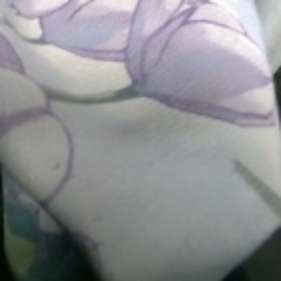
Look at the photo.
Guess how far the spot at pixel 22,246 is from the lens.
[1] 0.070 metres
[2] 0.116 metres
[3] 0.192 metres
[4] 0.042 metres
1
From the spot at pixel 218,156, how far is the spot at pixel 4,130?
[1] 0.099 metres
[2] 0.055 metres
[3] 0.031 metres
3
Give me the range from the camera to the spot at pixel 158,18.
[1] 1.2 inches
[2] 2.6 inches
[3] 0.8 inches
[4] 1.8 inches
2
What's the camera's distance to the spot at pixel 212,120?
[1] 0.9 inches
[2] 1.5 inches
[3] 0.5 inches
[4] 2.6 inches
4
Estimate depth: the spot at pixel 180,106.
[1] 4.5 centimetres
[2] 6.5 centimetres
2
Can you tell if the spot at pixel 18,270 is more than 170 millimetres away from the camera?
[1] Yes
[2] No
2
